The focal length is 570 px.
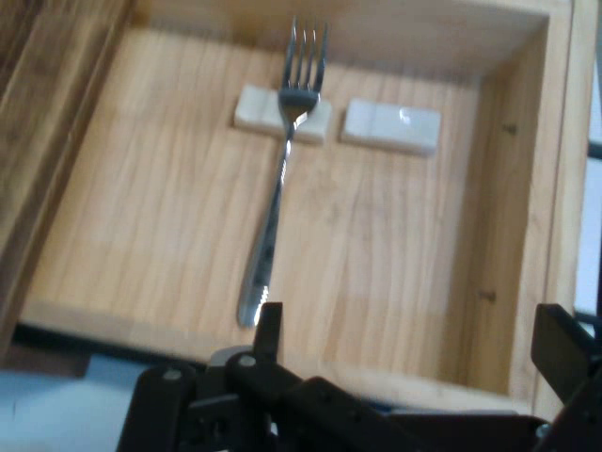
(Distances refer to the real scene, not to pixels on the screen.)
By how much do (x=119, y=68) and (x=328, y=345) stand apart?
287 millimetres

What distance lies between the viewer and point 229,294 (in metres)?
0.425

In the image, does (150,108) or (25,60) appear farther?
(150,108)

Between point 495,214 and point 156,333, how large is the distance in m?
0.253

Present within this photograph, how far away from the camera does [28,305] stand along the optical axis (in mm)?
333

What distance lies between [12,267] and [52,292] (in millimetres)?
109

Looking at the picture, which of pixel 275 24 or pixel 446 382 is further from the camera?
pixel 275 24

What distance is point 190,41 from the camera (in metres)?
0.489

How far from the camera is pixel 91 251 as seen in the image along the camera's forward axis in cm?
43.4

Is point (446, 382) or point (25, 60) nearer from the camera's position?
point (25, 60)

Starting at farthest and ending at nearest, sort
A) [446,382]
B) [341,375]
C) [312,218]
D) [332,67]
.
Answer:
[332,67], [312,218], [446,382], [341,375]

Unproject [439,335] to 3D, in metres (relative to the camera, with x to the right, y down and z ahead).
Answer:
(0.100, 0.080, 0.413)

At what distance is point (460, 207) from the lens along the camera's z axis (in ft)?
1.453

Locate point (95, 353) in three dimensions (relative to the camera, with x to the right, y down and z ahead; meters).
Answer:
(-0.124, 0.078, 0.346)

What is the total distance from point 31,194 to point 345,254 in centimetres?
21.9

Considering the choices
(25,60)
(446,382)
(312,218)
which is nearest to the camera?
(25,60)

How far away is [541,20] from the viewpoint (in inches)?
15.70

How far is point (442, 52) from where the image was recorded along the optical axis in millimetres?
456

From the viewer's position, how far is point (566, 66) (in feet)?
1.238

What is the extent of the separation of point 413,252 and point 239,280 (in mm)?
134

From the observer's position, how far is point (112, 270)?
1.411ft

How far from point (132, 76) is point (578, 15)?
1.123ft

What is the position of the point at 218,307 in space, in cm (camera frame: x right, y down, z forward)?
(-6.2, 6.1, 42.2)
